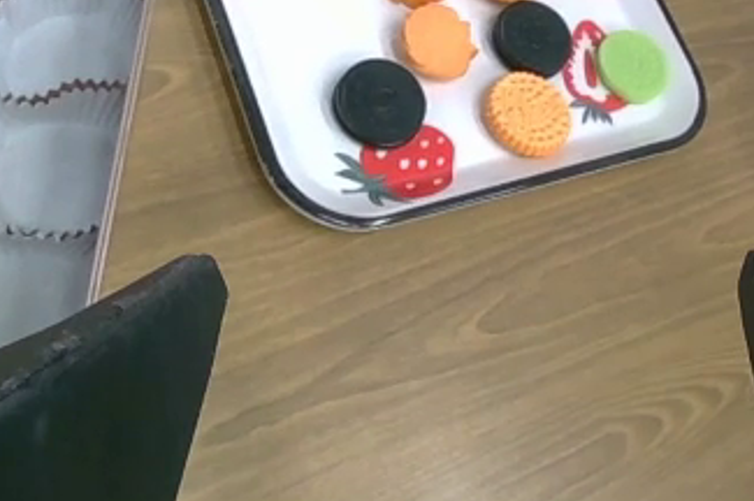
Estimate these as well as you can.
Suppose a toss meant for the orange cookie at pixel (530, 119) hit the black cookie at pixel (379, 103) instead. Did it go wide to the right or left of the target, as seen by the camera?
Left

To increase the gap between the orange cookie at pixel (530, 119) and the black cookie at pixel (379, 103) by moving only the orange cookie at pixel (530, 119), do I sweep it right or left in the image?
Right

